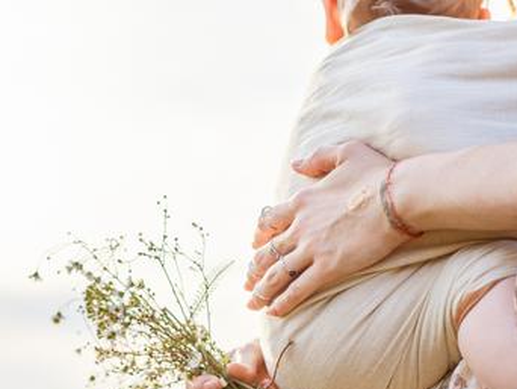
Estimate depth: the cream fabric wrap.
Looks like 1.36 m.
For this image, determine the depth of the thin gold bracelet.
1.32 m or so.
